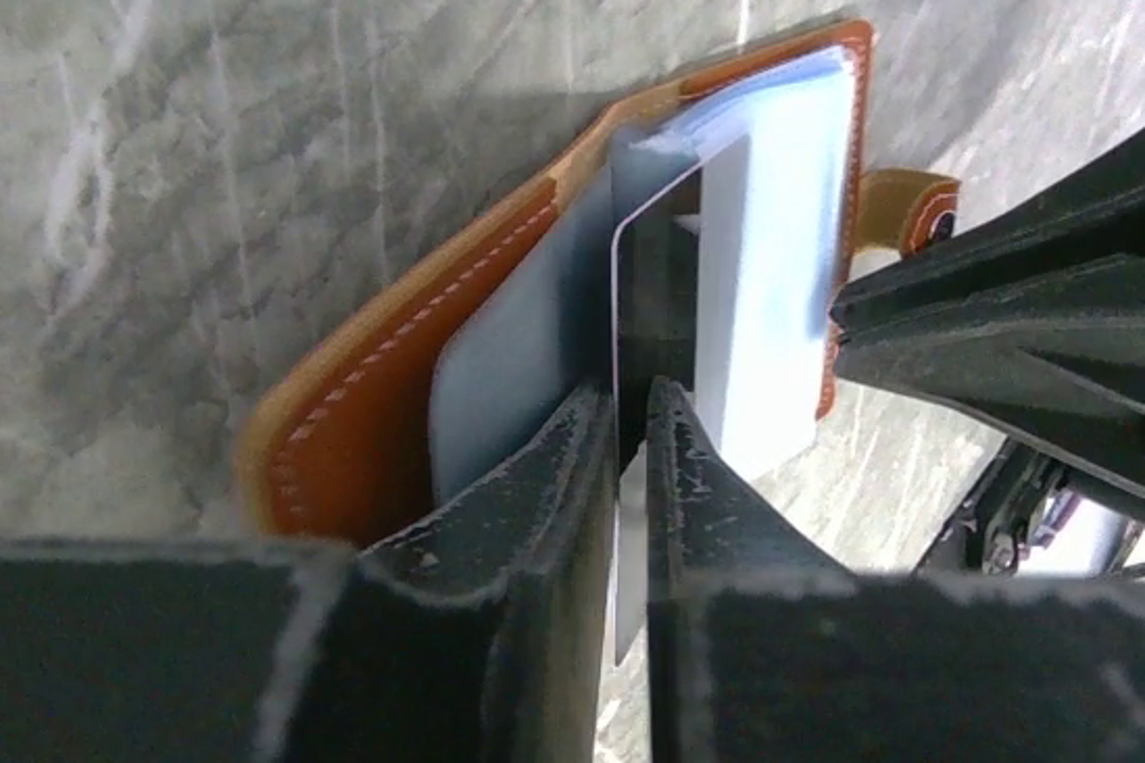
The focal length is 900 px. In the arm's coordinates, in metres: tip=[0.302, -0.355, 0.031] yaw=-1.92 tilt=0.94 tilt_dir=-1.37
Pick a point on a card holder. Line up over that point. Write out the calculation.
Card holder: at (332, 440)
Where the gripper would land: (561, 358)
Gap right in the picture: about -0.047 m
Gap up in the picture: about 0.012 m, ignoring height (the point only appears below the landing spot because of the viewpoint)
Picture right, in the arm's axes = (cos(yaw), sin(yaw)) = (cos(-1.92), sin(-1.92)) = (-0.342, -0.940)
Picture up, in the arm's axes = (-sin(yaw), cos(yaw)) = (0.940, -0.342)
Move = gap right * picture right + gap up * picture up = -0.047 * (-0.342, -0.940) + 0.012 * (0.940, -0.342) = (0.027, 0.040) m
Goal = tip + move = (0.302, -0.355) + (0.027, 0.040) = (0.329, -0.315) m
Length of the move = sqrt(0.027^2 + 0.040^2) = 0.048 m
Lined up already (within 0.02 m)? 0.048 >= 0.02, so no
